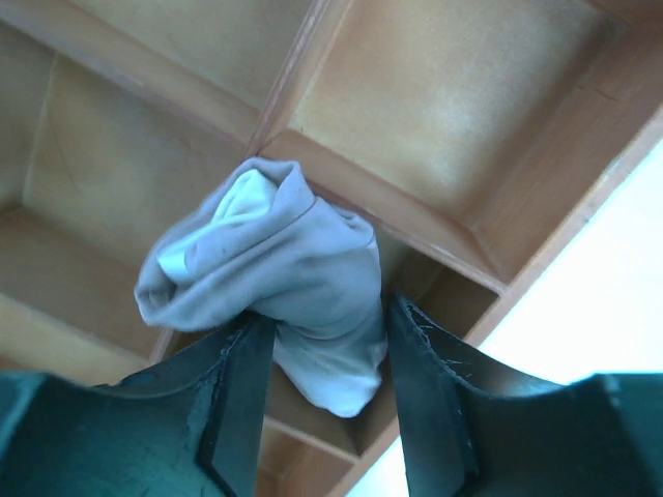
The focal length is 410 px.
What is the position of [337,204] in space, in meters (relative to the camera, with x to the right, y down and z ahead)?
(0.001, -0.013, 0.113)

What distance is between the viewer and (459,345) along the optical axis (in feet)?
0.307

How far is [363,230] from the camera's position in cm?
10.9

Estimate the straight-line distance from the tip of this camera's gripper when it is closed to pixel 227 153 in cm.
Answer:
6.6

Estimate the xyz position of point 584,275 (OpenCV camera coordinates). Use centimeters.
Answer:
(10.4, 1.0, 16.7)

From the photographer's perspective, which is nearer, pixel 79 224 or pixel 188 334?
pixel 188 334

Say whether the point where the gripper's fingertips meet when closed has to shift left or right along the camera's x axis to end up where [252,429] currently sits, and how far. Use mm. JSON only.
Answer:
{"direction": "left", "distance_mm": 20}

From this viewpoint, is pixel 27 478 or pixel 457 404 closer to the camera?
pixel 27 478

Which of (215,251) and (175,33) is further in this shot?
(175,33)

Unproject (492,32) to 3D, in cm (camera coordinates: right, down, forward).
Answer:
(5.1, -7.1, 13.0)

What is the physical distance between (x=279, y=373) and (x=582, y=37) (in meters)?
0.159

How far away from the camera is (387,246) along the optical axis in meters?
0.163

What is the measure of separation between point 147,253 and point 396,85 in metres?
0.120

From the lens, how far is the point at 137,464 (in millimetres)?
52

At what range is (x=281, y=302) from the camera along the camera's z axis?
0.109 m

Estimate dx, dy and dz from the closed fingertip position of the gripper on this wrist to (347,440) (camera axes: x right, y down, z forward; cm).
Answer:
(0.7, 5.5, 0.6)

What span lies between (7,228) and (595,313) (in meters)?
0.241

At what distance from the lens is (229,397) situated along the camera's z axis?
0.275ft

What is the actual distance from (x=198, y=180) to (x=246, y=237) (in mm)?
73

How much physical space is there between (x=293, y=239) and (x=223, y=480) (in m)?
0.053

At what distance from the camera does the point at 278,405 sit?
0.151m

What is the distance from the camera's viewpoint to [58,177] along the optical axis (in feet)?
0.519

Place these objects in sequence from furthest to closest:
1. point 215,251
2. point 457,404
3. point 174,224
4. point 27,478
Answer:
point 174,224 → point 215,251 → point 457,404 → point 27,478

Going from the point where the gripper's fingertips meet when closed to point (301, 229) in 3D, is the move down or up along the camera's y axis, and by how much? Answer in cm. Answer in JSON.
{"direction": "up", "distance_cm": 2.3}

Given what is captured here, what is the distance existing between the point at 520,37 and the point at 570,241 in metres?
0.069

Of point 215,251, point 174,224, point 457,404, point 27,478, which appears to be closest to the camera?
point 27,478

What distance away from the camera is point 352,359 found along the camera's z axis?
13.4 cm
